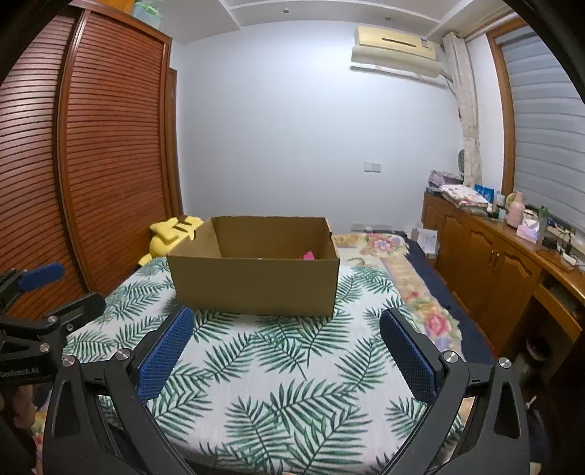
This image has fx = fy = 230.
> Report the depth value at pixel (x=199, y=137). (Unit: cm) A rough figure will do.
199 centimeters
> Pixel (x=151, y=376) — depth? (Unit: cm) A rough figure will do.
6 centimeters
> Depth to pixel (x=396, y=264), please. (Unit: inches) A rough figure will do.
44 inches
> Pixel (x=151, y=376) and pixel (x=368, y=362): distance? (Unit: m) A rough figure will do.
0.32 meters
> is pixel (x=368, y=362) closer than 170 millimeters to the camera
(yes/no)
no
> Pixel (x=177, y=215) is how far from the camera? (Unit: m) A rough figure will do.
1.34 meters
